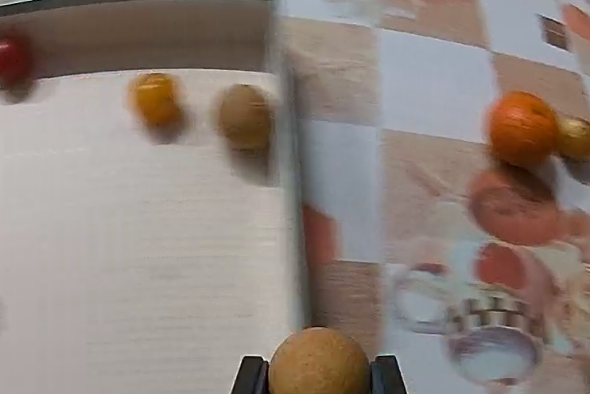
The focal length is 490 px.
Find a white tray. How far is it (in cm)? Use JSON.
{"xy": [131, 263], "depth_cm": 17.9}
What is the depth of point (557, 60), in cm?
25.6
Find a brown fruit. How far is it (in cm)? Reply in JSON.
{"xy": [316, 377], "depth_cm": 10.6}
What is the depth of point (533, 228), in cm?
21.6
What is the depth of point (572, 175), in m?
0.23
